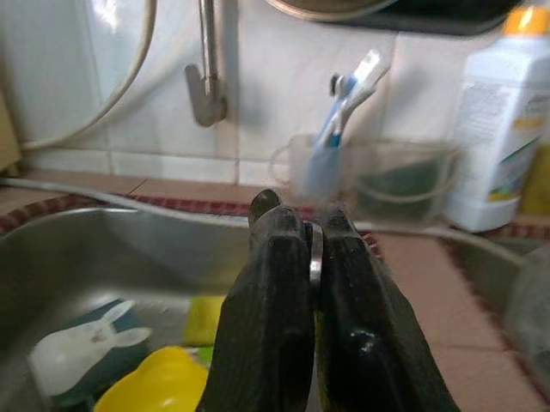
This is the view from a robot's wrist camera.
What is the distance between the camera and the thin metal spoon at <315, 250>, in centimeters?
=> 7.4
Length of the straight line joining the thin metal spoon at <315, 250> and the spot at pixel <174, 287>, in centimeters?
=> 42.6
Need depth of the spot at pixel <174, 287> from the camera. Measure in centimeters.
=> 46.2
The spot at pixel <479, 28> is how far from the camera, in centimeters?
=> 38.0
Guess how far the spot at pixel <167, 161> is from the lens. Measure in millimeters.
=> 493
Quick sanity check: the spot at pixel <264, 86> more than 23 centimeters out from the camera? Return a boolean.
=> true
